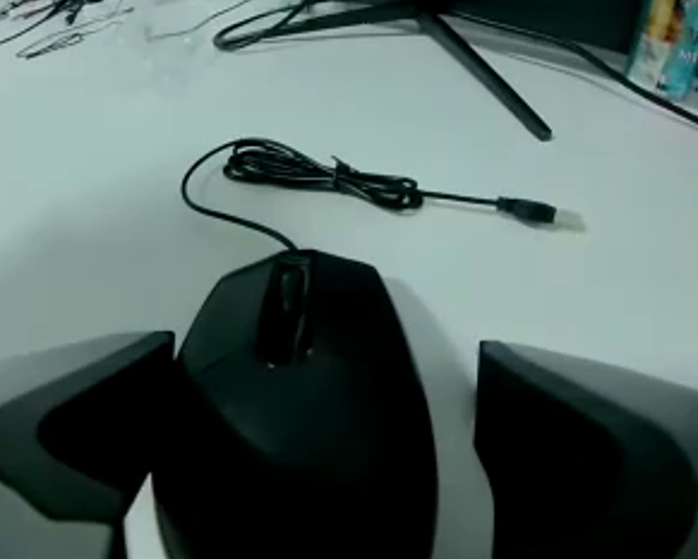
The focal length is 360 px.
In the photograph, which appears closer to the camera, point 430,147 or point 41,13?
point 430,147

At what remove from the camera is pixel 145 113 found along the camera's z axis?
0.735 feet

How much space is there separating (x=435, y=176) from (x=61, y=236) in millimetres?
192

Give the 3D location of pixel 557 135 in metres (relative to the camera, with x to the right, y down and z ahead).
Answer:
(0.127, -0.078, 0.190)

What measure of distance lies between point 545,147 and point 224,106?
0.21 m

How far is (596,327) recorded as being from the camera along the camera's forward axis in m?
0.12

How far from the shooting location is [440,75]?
0.24m

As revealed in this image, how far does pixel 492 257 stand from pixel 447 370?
0.05 metres

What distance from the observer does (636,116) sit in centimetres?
20.0

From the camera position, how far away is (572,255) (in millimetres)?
141

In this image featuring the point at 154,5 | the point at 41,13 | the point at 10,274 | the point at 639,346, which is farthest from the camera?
the point at 41,13

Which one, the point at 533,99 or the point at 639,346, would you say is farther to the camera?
the point at 533,99

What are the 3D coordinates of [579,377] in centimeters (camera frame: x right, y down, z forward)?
(5.5, 2.6, 8.4)

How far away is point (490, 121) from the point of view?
19.9 centimetres

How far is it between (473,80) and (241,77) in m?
0.18

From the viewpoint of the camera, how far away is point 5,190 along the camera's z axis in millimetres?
175

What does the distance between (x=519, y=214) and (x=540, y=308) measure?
4.3 centimetres

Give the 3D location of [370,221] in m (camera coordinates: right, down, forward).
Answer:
(0.009, -0.024, 0.156)

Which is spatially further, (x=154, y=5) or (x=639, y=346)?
(x=154, y=5)

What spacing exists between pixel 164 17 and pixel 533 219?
591 mm

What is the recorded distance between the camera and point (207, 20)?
1.240ft

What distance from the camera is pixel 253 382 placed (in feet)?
0.31

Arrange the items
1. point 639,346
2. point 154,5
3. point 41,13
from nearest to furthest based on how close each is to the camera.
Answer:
point 639,346 → point 154,5 → point 41,13
